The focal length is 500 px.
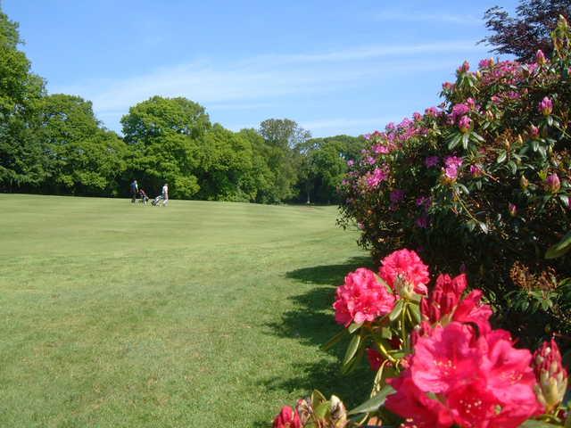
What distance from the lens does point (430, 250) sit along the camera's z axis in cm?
476

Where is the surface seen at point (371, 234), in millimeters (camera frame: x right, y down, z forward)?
(1245, 290, 7207)

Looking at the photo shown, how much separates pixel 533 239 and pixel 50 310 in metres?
7.30

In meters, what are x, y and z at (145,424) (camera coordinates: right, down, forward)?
(-1.15, 1.74, 4.11)

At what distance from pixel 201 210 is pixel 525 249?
28.7 meters

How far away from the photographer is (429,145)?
4949 millimetres

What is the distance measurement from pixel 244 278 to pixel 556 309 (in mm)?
8446

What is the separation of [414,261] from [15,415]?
413 cm

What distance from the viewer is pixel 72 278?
1073cm

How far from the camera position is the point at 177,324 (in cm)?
728

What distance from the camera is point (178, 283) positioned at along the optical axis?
10469 mm

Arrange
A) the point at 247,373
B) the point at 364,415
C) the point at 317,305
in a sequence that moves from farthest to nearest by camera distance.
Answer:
the point at 317,305 > the point at 247,373 > the point at 364,415

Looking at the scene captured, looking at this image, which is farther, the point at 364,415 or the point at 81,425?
the point at 81,425

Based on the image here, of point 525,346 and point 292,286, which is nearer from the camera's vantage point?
point 525,346

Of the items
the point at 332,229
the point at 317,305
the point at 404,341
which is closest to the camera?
the point at 404,341

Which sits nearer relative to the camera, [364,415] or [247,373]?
[364,415]

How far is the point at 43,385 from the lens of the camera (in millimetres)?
5012

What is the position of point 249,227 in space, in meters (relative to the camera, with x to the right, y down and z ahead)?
(-1.77, 0.68, 24.44)

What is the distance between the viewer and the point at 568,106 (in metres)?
3.88

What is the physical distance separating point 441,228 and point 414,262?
2.68 meters

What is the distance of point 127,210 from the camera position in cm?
2898

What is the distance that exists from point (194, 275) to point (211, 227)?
468 inches

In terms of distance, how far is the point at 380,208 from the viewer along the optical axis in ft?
21.4
